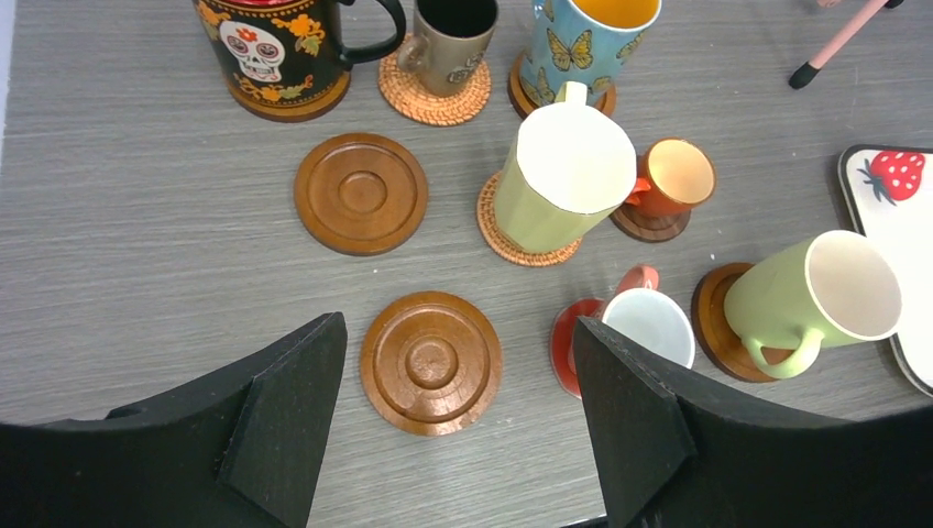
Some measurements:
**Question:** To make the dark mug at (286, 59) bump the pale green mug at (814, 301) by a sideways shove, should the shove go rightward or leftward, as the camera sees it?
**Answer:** rightward

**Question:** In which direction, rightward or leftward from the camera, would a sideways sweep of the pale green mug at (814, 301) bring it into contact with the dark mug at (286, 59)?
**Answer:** leftward

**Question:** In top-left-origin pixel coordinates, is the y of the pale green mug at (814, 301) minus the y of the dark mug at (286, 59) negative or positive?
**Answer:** positive

